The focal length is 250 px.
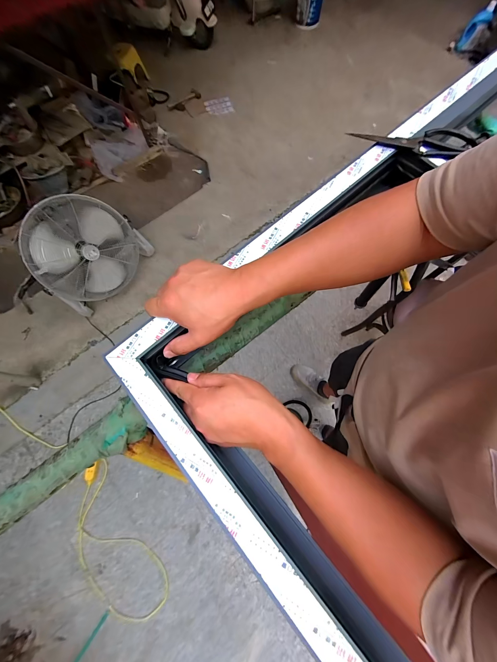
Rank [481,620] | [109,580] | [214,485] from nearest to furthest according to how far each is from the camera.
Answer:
1. [481,620]
2. [214,485]
3. [109,580]

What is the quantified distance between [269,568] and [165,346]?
290mm

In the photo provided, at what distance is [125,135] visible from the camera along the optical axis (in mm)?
2118

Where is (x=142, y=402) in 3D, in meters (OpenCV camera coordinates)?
(-0.141, 0.095, 0.328)

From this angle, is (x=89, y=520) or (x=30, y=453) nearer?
(x=89, y=520)

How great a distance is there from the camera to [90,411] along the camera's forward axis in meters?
1.501

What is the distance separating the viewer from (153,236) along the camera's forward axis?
5.743 feet

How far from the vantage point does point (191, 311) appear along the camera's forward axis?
12.72 inches

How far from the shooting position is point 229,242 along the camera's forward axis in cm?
175.8

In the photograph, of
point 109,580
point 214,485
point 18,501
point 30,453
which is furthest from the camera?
point 30,453

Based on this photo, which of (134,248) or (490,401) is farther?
(134,248)

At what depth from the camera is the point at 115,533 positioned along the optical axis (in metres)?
1.280

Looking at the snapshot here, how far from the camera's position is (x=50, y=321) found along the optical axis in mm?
1691

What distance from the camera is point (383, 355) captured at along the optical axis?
362mm

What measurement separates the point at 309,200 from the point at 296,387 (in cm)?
122.3

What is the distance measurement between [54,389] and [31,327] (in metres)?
0.484

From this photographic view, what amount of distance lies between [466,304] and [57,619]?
2.021 metres

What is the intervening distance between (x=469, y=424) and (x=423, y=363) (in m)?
0.088

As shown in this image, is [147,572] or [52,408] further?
[52,408]

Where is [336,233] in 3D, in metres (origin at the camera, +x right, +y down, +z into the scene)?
(0.108, -0.120, 0.305)

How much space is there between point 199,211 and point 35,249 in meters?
1.054

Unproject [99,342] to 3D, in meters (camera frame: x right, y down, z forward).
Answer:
(-0.934, 0.075, 1.556)

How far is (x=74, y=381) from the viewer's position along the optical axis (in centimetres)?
152.1
